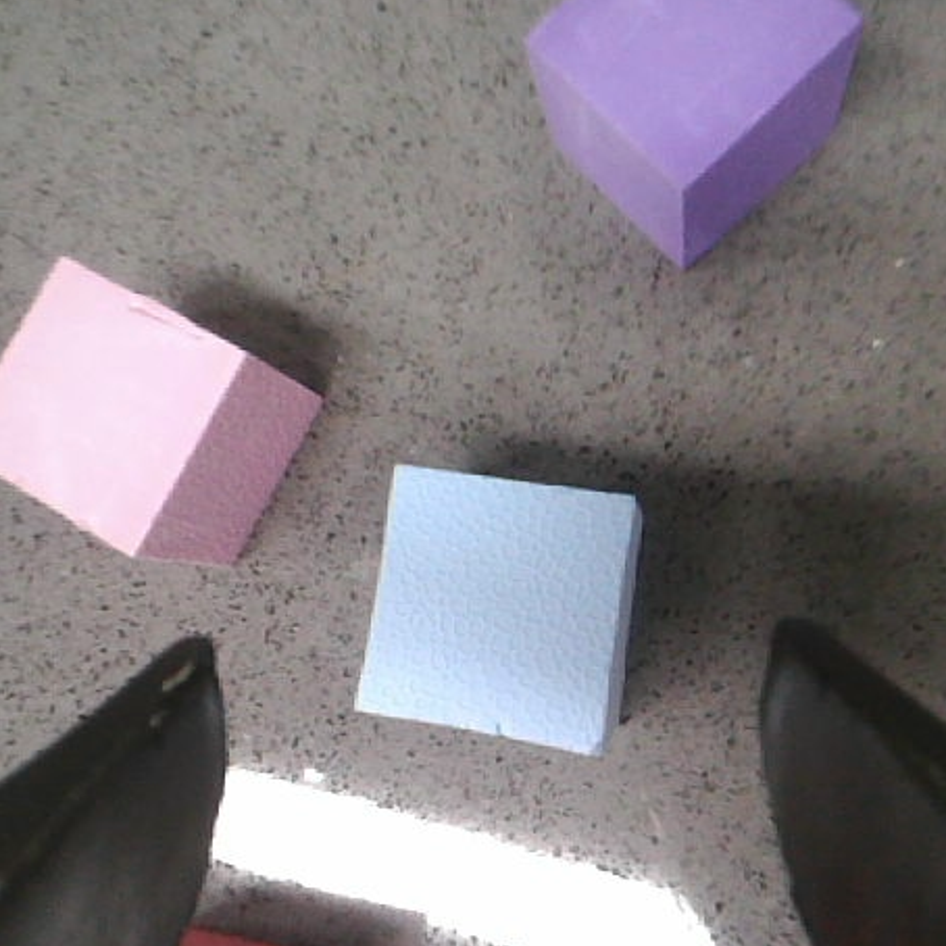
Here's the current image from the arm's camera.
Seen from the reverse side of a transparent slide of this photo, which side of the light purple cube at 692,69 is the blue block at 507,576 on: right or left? right
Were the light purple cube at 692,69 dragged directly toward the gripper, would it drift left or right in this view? left
